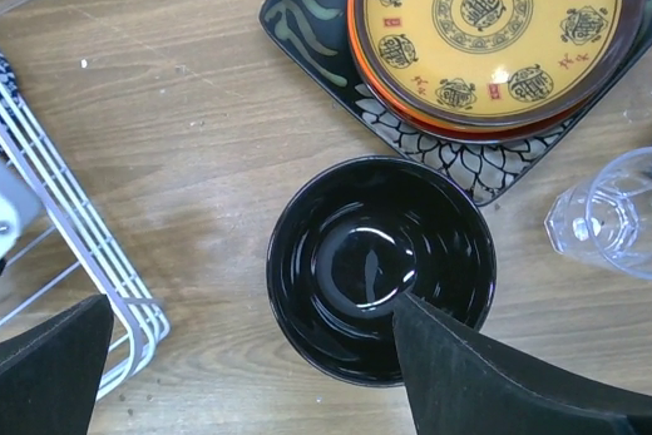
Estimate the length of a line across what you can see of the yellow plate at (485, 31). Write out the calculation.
Real size ≈ 14.7 cm
Edges: (356, 31), (636, 31)
Apparent size = 636 - 356 = 280 px
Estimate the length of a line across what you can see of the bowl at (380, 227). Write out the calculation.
Real size ≈ 11.1 cm
Edges: (285, 333), (469, 199)
Apparent size = √((469 - 285)² + (333 - 199)²) = 228 px
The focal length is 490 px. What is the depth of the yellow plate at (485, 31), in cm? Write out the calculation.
Distance from the camera = focal length × real size / apparent size = 490 × 14.7 / 280 = 25.7 cm
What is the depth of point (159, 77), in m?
0.348
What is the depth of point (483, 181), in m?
0.290
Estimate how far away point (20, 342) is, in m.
0.106
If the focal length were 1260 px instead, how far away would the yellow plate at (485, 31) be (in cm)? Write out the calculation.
Distance from the camera = focal length × real size / apparent size = 1260 × 14.7 / 280 = 66.2 cm
